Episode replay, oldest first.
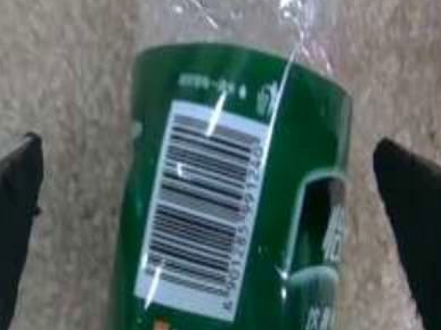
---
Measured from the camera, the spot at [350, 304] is 19.8 centimetres away.
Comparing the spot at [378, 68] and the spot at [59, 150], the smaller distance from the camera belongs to the spot at [59, 150].
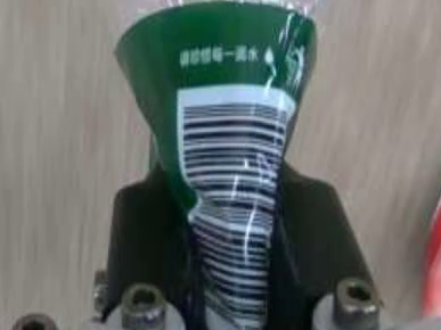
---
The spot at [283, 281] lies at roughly 10.2 centimetres from the camera.
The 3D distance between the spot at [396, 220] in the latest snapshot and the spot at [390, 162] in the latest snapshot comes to 2.1 centimetres.
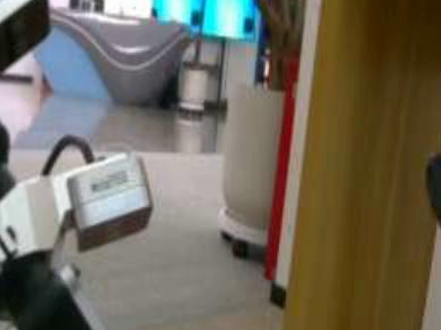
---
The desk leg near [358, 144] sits 89.8 centimetres from the camera.
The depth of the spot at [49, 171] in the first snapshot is 16.3 centimetres.
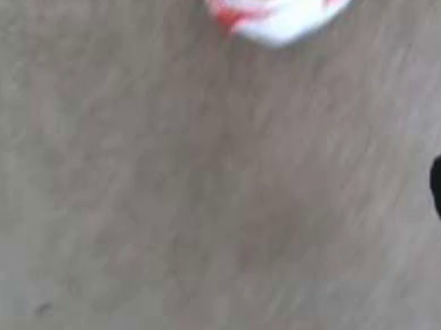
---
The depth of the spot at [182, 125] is 35.3 centimetres.
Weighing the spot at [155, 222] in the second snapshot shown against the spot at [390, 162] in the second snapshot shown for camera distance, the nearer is the spot at [155, 222] in the second snapshot shown.
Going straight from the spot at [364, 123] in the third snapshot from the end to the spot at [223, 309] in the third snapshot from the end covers 17.9 centimetres.
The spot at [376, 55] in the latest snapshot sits 38.2 centimetres from the camera.
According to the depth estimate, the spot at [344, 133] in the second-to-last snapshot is 86.9 centimetres from the camera.
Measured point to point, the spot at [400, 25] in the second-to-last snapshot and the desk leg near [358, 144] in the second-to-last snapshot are 17.0 centimetres apart.
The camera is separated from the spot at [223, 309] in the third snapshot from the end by 10.9 centimetres.
